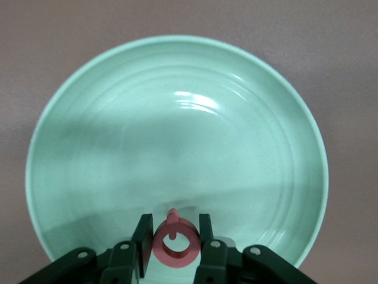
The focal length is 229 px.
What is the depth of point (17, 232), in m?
0.18
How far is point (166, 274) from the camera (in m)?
0.18
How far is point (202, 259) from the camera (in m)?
0.10
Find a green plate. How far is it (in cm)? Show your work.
Location: (71, 118)
Edges: (29, 145), (326, 154)
Span in the image = √((326 - 29)² + (154 - 145)²) = 297 px
Physical span ≈ 19.1 cm
Depth = focal length × physical span / span in the image = 229 × 19.1 / 297 = 14.7 cm
